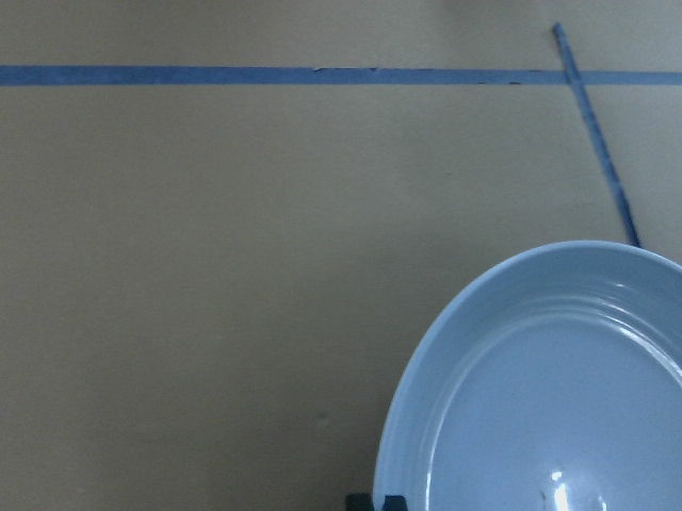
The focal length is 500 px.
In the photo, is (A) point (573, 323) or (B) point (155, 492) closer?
(B) point (155, 492)

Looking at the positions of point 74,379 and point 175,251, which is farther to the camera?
point 175,251

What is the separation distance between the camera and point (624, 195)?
28.9cm

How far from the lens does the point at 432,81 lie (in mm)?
270

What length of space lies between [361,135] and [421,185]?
39 millimetres

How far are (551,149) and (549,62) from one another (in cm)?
6.3

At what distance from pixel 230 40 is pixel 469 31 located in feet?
0.464

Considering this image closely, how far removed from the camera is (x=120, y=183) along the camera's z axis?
20.2 centimetres

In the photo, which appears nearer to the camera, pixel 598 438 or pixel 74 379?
pixel 74 379

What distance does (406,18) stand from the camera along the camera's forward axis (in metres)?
0.279

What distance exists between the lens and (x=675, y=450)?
0.208 metres

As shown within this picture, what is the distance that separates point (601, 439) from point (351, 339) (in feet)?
0.364

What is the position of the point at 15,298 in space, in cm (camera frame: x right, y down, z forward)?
(-11.8, 1.5, 17.8)

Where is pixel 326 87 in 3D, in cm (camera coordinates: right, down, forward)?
(-0.7, -8.5, 24.8)

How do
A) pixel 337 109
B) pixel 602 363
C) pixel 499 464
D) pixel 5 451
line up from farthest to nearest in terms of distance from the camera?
pixel 337 109 > pixel 602 363 > pixel 499 464 > pixel 5 451

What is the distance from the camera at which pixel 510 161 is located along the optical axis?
0.270 m

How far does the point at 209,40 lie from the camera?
0.235 meters

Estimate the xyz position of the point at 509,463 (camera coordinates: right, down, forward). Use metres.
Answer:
(0.065, 0.079, 0.191)

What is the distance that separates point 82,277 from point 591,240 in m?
0.249

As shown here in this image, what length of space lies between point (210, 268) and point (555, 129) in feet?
0.698

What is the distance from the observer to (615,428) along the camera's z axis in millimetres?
206

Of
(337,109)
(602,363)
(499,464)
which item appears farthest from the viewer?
(337,109)

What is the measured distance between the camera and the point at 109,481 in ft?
0.558
